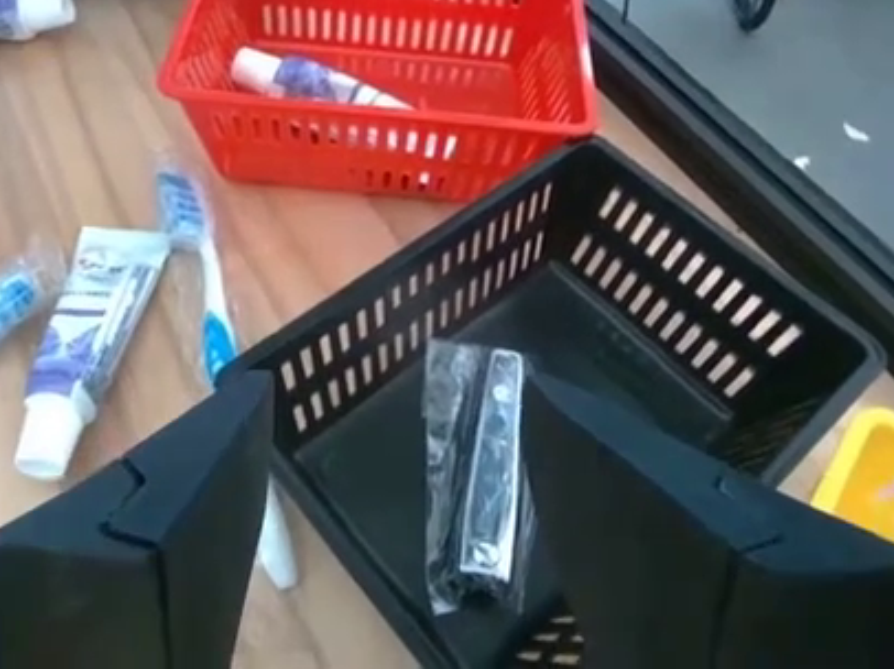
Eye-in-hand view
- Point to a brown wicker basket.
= not found
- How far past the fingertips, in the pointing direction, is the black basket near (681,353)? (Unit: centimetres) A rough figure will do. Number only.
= 13
